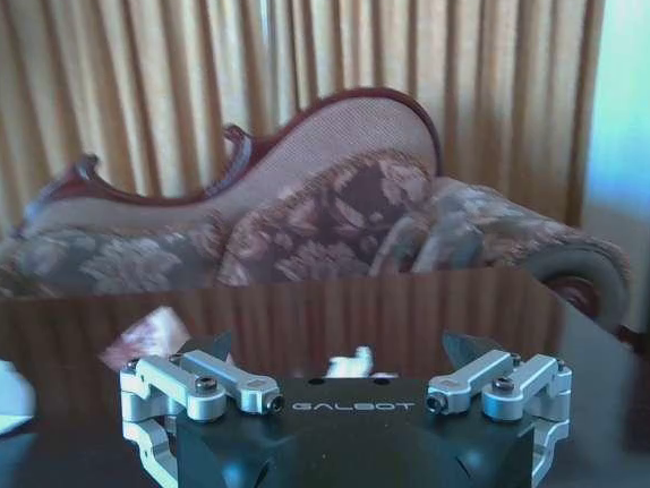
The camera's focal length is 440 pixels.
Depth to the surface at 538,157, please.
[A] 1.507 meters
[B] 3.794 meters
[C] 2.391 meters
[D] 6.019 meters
[C] 2.391 meters

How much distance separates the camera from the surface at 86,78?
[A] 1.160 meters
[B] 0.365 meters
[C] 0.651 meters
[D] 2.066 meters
[D] 2.066 meters

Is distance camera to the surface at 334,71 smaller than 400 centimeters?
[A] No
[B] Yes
[B] Yes

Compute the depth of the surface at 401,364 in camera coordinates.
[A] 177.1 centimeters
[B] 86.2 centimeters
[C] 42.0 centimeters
[C] 42.0 centimeters

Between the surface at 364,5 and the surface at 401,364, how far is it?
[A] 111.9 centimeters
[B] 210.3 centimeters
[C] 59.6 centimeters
[B] 210.3 centimeters

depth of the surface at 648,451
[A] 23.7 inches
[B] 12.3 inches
[B] 12.3 inches

